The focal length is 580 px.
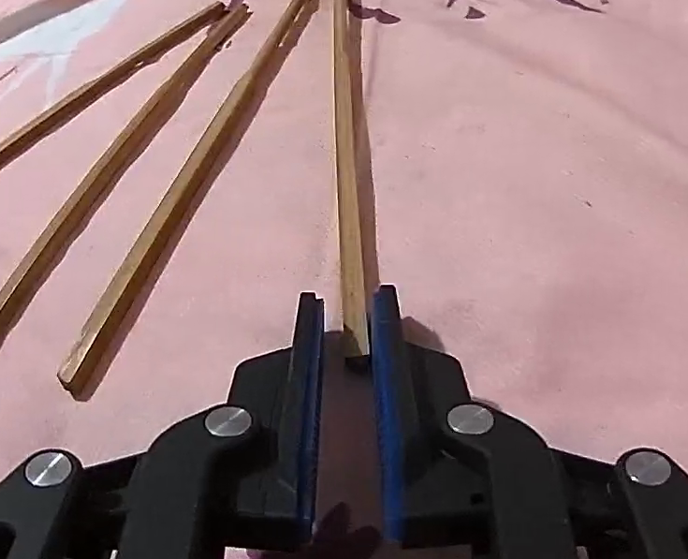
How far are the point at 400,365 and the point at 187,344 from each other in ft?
0.20

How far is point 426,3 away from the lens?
218mm

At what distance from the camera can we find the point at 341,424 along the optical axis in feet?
0.39

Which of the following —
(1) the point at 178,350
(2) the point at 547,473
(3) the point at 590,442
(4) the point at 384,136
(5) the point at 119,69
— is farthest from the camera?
(5) the point at 119,69

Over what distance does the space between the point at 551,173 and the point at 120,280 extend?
121 mm

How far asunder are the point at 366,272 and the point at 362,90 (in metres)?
0.08

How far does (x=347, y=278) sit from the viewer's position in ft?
0.46

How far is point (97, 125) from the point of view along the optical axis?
0.21 m

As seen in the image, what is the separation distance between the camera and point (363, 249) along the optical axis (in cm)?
14.6

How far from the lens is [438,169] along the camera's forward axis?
157 mm

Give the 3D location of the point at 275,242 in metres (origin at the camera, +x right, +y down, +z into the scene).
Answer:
(-0.018, -0.010, 0.154)

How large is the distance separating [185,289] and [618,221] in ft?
0.37

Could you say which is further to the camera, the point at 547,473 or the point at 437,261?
the point at 437,261

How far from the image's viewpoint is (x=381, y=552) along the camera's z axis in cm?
9.9

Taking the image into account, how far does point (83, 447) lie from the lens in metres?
0.12

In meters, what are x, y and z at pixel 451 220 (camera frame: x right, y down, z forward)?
(0.027, -0.015, 0.145)

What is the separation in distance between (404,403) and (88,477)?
0.164 feet

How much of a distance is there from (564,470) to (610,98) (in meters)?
0.12

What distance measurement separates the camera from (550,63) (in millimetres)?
175

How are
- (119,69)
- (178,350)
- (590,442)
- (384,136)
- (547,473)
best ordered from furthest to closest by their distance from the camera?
(119,69) > (384,136) > (178,350) > (590,442) > (547,473)

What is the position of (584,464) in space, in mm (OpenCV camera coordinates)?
(36, 30, 80)

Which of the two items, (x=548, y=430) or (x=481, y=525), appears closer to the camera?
(x=481, y=525)

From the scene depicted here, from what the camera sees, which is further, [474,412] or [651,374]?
[651,374]
